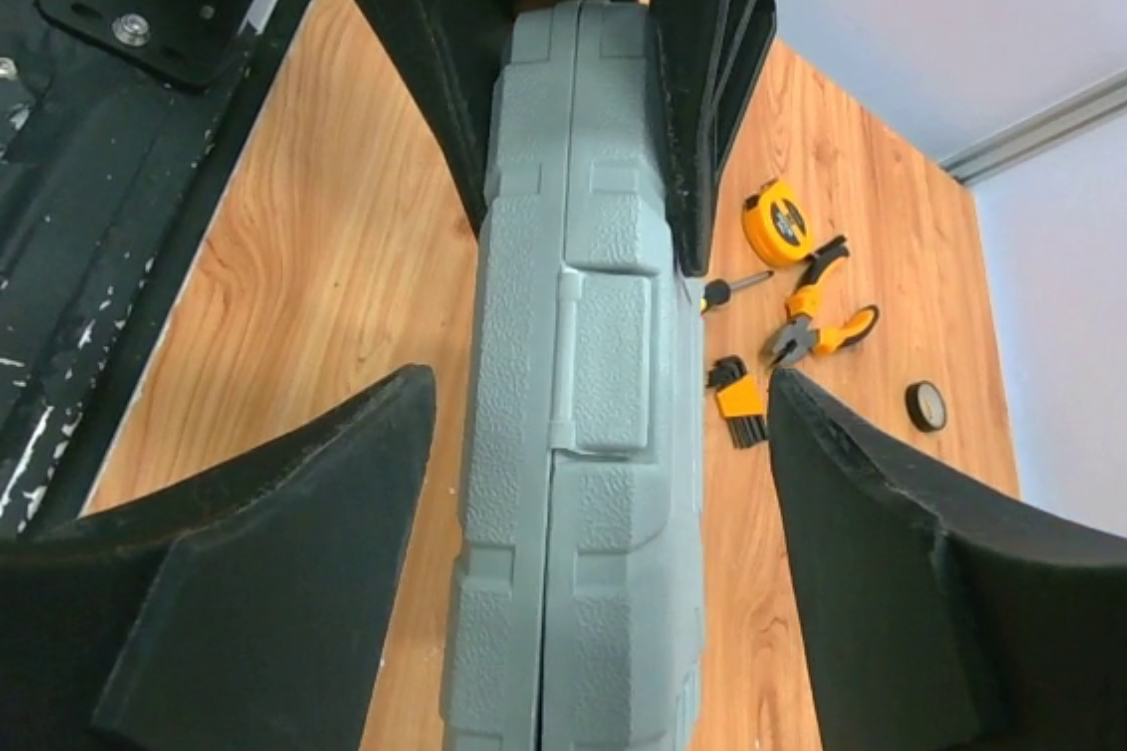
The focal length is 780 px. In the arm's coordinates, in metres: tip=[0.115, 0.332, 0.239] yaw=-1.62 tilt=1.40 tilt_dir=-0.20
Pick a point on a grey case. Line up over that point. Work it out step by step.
Grey case: pixel (578, 596)
Spot straight below the gripper: (528, 415)
Gap right in the picture ≈ 0.014 m
Gap up in the picture ≈ -0.035 m
Picture right, in the arm's axes = (cos(yaw), sin(yaw)) = (cos(-1.62), sin(-1.62)) = (-0.049, -0.999)
Picture up, in the arm's axes = (-sin(yaw), cos(yaw)) = (0.999, -0.049)
Move = gap right * picture right + gap up * picture up = 0.014 * (-0.049, -0.999) + (-0.035) * (0.999, -0.049) = (-0.036, -0.012) m
Goal = tip + move = (0.115, 0.332) + (-0.036, -0.012) = (0.079, 0.320) m
Distance to move = sqrt((-0.036)^2 + (-0.012)^2) = 0.038 m
Already lined up (within 0.02 m)? 0.038 >= 0.02, so no
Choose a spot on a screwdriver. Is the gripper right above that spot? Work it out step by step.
Screwdriver: pixel (719, 289)
Spot straight below the gripper: (528, 415)
Gap right in the picture ≈ 0.259 m
Gap up in the picture ≈ 0.185 m
Picture right, in the arm's axes = (cos(yaw), sin(yaw)) = (cos(-1.62), sin(-1.62)) = (-0.049, -0.999)
Picture up, in the arm's axes = (-sin(yaw), cos(yaw)) = (0.999, -0.049)
Move = gap right * picture right + gap up * picture up = 0.259 * (-0.049, -0.999) + 0.185 * (0.999, -0.049) = (0.172, -0.268) m
Goal = tip + move = (0.115, 0.332) + (0.172, -0.268) = (0.287, 0.064) m
Distance to move = sqrt(0.172^2 + (-0.268)^2) = 0.318 m
Lined up (within 0.02 m)? 0.318 >= 0.02, so no
